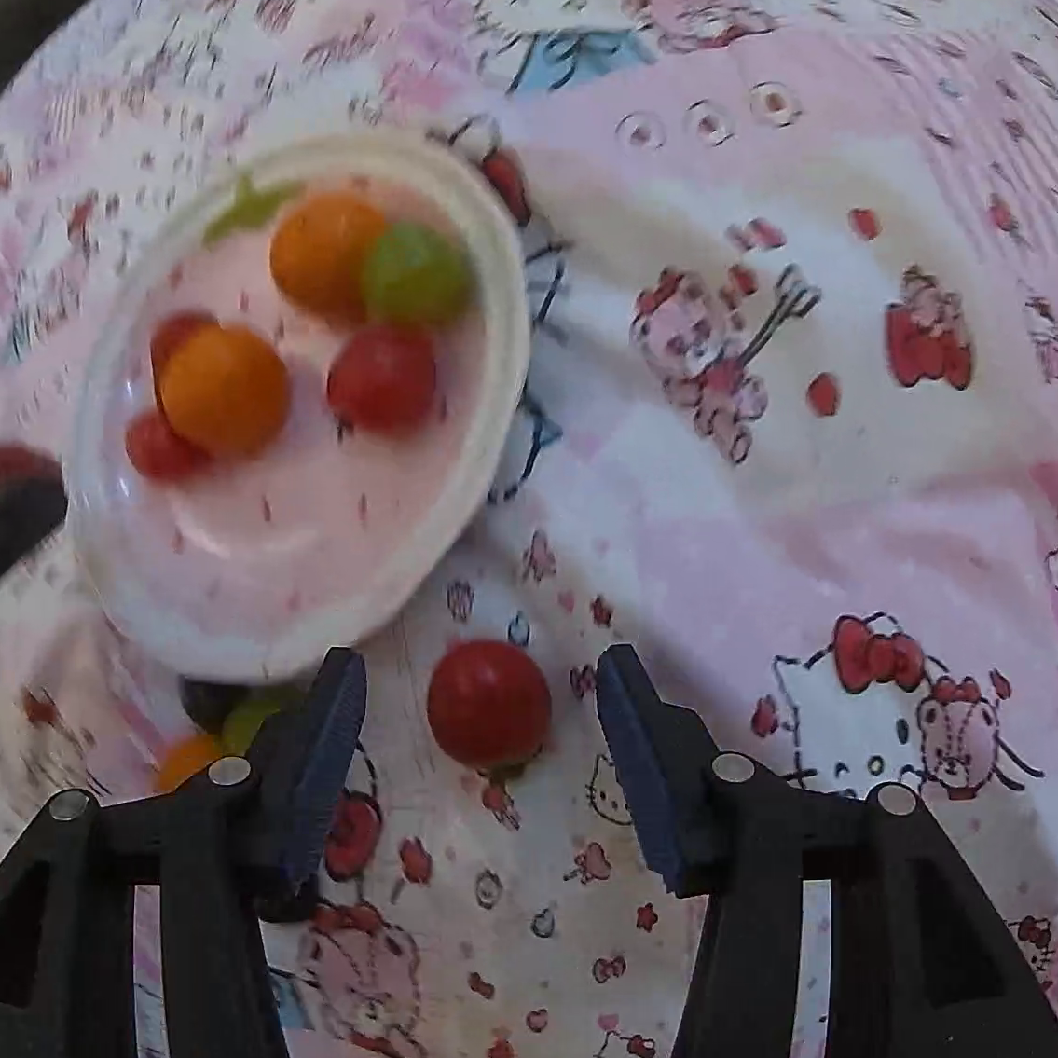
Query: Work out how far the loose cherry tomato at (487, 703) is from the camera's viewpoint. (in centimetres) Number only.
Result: 12.5
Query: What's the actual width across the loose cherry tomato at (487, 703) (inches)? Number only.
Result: 1.2
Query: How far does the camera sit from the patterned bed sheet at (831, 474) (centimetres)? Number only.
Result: 12.1
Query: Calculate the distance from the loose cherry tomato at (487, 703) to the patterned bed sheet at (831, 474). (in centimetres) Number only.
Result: 9.9
